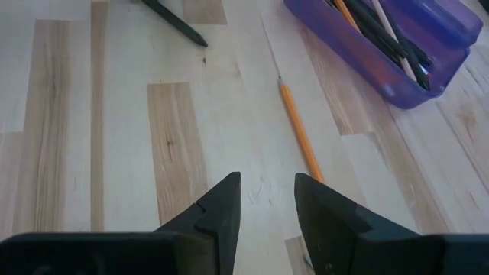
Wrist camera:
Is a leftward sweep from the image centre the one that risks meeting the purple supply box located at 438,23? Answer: no
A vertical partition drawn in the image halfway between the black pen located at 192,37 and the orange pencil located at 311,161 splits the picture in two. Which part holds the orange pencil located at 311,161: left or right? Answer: right
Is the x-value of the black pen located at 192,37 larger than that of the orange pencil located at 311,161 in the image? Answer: no
